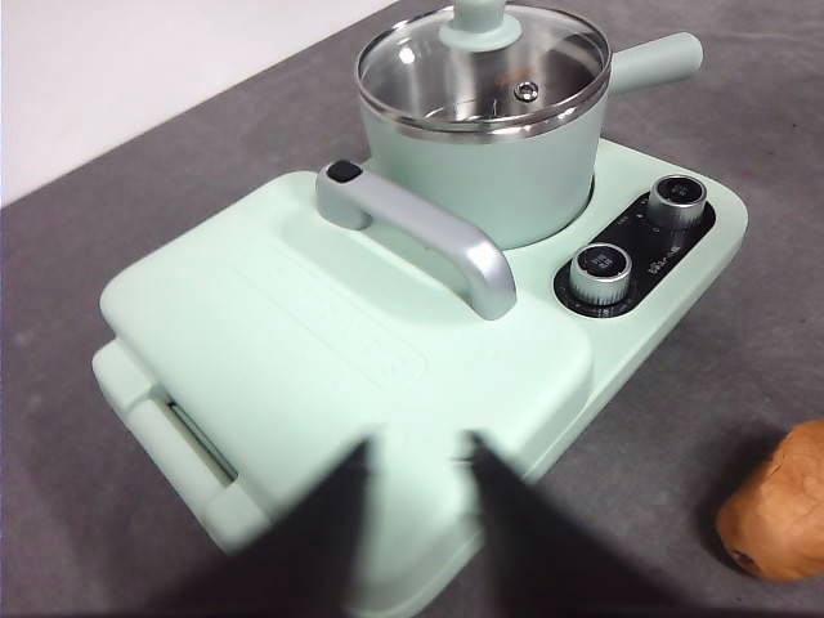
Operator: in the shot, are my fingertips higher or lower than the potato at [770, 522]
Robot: Higher.
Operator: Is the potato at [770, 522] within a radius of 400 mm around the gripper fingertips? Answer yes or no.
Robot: Yes.
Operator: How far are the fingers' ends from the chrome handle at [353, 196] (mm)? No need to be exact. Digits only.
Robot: 225
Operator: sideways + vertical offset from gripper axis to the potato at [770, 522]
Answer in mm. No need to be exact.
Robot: 157 to the right, 113 down
